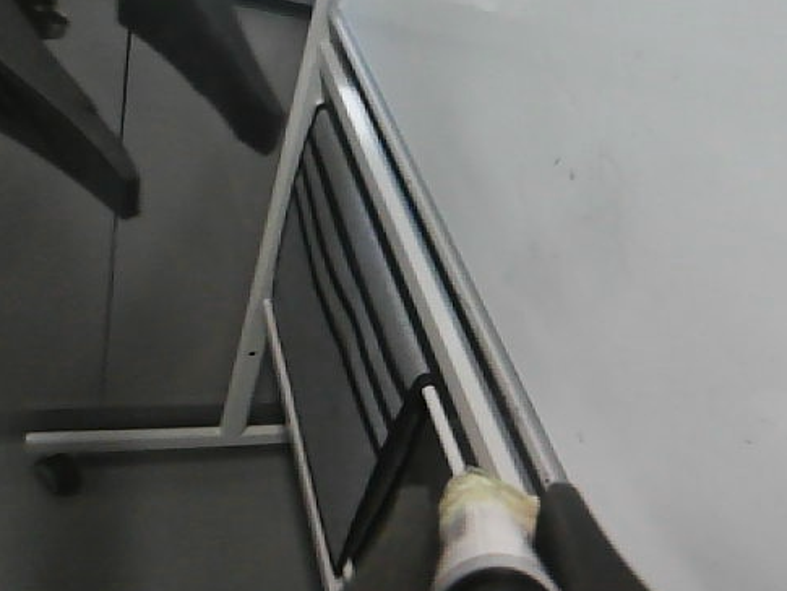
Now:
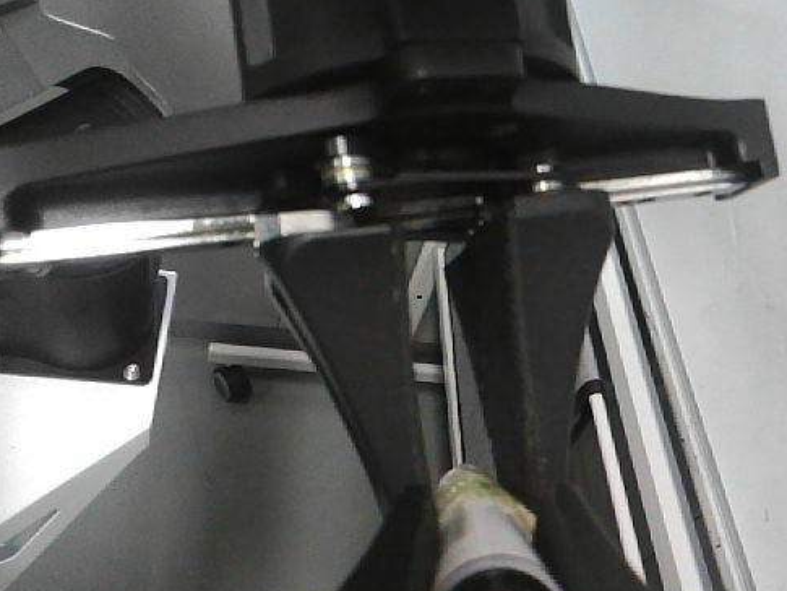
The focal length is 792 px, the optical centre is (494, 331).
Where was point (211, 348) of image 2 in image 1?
[29, 439]
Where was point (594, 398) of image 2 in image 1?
[427, 391]
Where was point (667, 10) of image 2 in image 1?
[439, 25]
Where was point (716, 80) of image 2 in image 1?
[486, 75]
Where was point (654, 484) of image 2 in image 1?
[486, 446]
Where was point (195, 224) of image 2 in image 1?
moved
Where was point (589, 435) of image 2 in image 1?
[428, 429]
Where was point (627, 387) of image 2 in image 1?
[452, 366]
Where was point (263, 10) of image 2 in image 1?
moved
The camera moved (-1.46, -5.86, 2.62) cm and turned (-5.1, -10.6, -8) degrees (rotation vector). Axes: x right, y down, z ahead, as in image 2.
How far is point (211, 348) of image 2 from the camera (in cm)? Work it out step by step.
Same point in image 1: (29, 439)
Lens distortion: small
Without the rotation = (29, 439) rotated by (5.1, 10.6, 8) degrees = (205, 312)
Parallax in y = 312 - 348 = -36 px
Pixels from centre = 312 - 331 = -19 px
Depth = (focal length * move down - pixels from centre * move ahead) / parallax = (792 * (-5.86) - (-19) * 2.62) / (-36) = (-4641.12 - (-49.78)) / (-36) = -4591.34 / (-36) = 127.5 cm
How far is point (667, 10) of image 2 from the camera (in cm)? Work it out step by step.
Same point in image 1: (439, 25)
Lens distortion: small
Without the rotation = (439, 25) rotated by (5.1, 10.6, 8) degrees = (637, -57)
Parallax in y = -57 - 10 = -67 px
Pixels from centre = -57 - 331 = -388 px
Depth = (focal length * move down - pixels from centre * move ahead) / parallax = (792 * (-5.86) - (-388) * 2.62) / (-67) = (-4641.12 - (-1016.56)) / (-67) = -3624.56 / (-67) = 54.1 cm
